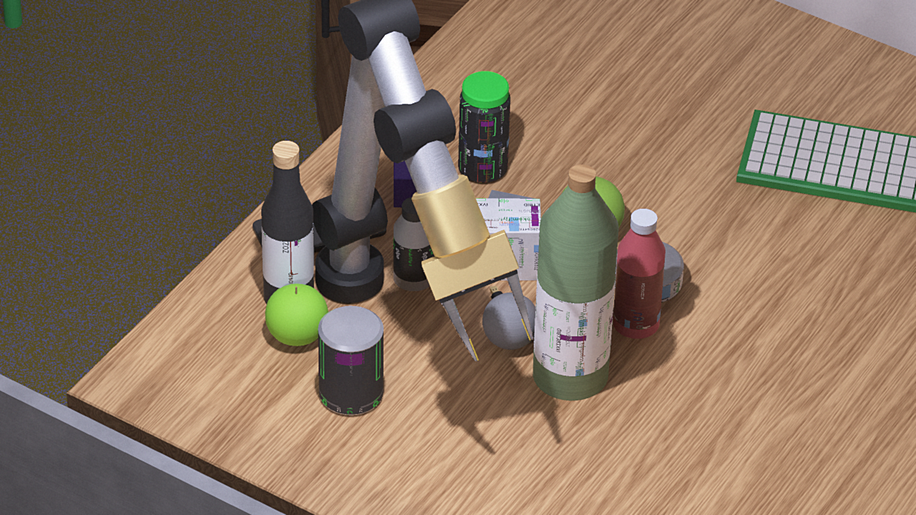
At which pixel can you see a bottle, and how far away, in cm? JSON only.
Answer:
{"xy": [575, 291], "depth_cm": 378.2}

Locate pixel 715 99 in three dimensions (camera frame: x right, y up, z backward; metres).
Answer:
(0.327, 0.201, -4.299)

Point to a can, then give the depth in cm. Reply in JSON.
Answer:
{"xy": [351, 360], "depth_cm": 381.1}

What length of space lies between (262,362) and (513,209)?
0.35 m

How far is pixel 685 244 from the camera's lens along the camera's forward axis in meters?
4.10

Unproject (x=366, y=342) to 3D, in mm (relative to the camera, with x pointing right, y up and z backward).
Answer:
(-103, -95, -3808)

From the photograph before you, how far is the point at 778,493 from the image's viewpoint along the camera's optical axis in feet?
12.47

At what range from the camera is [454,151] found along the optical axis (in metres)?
4.21

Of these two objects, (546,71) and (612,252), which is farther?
(546,71)

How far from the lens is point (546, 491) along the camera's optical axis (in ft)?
12.45

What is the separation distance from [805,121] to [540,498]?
72.4cm

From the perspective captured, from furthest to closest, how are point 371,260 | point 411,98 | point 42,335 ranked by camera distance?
point 42,335 → point 371,260 → point 411,98

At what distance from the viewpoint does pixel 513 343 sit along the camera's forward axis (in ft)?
12.88

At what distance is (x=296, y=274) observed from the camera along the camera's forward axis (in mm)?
3957

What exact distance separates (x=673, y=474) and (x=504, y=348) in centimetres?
26.5

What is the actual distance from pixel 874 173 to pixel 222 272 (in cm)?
81.4

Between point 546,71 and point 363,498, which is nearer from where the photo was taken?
point 363,498

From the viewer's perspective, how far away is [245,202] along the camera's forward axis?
16.634 ft

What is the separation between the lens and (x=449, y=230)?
144.29 inches
